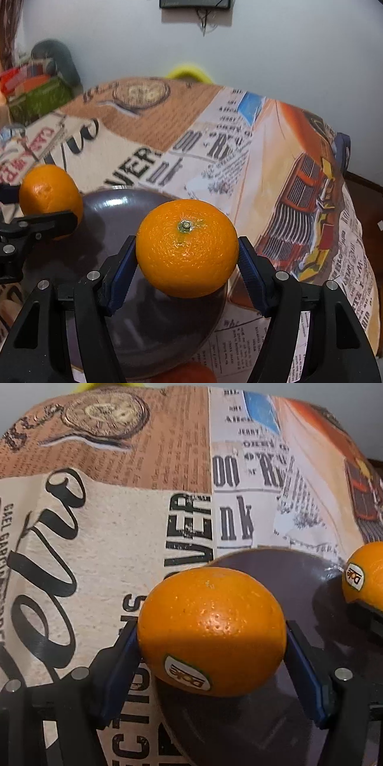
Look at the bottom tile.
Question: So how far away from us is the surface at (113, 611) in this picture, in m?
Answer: About 0.173 metres from the camera.

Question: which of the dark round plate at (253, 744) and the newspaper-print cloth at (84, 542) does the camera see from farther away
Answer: The newspaper-print cloth is further away.

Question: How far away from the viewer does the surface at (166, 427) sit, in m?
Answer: 0.293 metres or so.

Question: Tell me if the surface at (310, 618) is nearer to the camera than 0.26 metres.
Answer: Yep.

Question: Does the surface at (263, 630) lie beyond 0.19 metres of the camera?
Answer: Nope.

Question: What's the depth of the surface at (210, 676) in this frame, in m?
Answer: 0.090 metres from the camera.

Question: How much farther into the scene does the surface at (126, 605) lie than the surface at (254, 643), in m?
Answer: It's 0.090 metres deeper.

